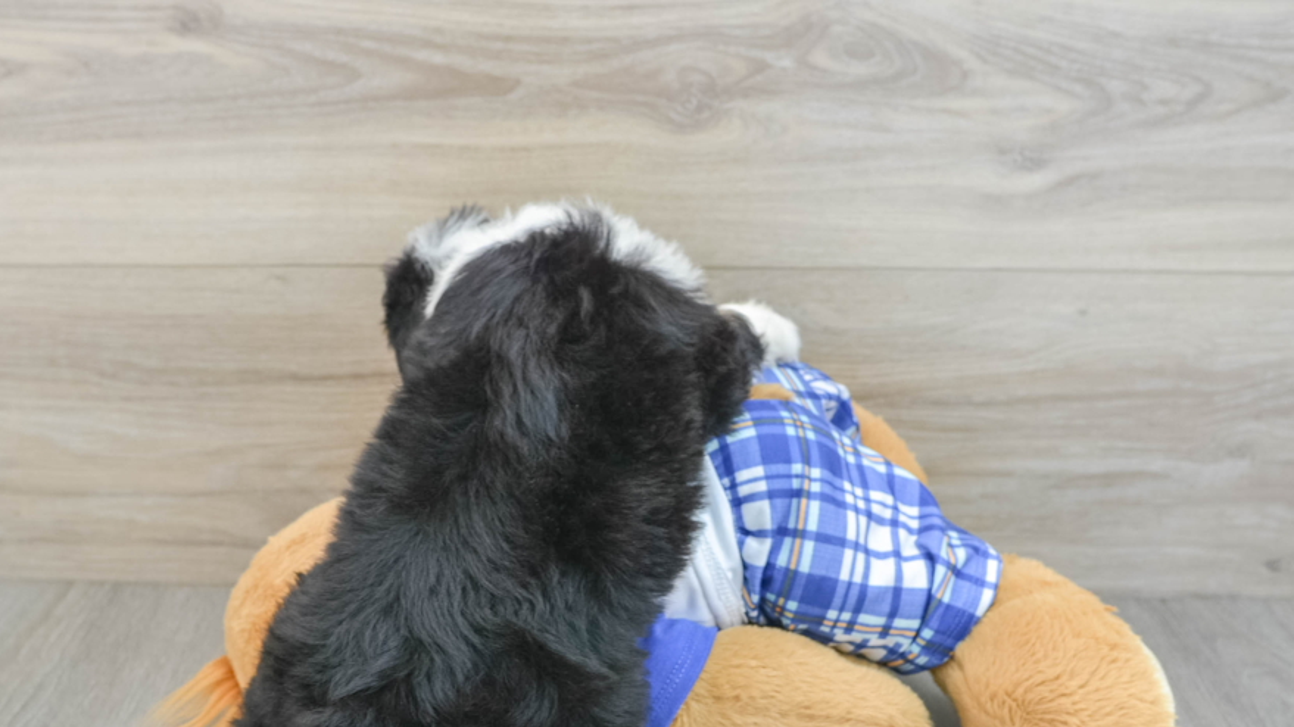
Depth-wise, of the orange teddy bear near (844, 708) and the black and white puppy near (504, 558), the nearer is the black and white puppy.
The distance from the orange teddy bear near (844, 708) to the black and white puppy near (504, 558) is 7.7 in.
